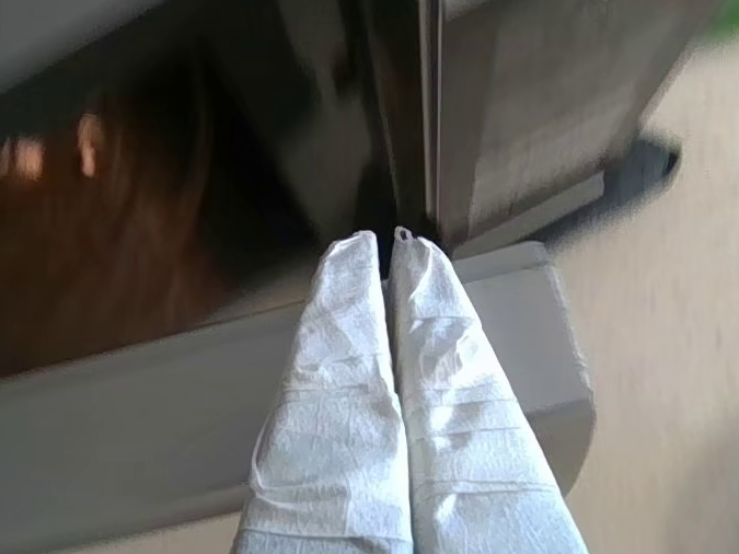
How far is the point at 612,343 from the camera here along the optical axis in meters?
0.402

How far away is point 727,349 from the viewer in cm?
39.7

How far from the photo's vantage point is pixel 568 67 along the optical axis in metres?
0.208

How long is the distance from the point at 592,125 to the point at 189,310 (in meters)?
0.221

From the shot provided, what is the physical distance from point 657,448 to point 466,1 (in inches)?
12.47

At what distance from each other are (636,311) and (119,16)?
0.340 metres

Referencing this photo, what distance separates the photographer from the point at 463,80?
0.175 meters

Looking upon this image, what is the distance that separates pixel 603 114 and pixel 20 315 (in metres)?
0.308

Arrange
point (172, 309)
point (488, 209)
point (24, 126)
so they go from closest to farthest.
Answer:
point (24, 126) → point (488, 209) → point (172, 309)

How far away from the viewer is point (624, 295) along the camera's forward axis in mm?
407

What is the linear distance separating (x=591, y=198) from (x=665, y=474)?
0.503 ft

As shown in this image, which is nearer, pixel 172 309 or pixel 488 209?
pixel 488 209

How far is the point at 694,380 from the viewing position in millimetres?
395

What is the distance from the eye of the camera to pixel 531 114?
228 mm

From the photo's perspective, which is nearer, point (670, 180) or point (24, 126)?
point (24, 126)

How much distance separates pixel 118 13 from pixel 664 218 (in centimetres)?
35.0

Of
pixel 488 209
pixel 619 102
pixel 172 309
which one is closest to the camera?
pixel 619 102

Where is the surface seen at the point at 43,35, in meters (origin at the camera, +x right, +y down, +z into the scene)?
(-0.066, -0.048, 0.137)

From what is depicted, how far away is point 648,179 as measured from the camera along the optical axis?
406 millimetres

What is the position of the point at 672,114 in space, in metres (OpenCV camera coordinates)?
(0.173, -0.093, 0.424)

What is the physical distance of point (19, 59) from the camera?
13.7 centimetres

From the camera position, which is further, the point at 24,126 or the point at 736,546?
the point at 736,546

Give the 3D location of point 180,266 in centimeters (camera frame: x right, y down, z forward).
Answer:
(-10.5, -0.6, 38.0)
